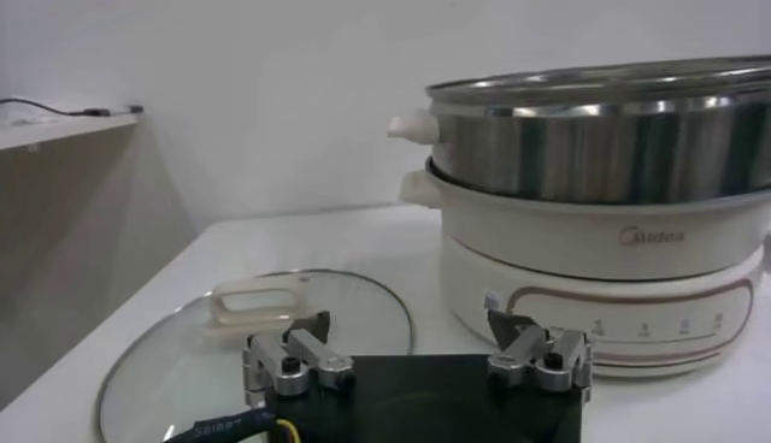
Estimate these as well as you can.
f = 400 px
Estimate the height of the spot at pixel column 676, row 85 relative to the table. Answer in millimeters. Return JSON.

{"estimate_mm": 218}

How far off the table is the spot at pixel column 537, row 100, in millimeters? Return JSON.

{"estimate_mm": 214}

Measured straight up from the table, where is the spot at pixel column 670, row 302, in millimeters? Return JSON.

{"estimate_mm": 78}

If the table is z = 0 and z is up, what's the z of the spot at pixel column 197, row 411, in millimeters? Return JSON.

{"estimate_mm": 0}

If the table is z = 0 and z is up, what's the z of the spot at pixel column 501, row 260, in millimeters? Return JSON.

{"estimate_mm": 92}

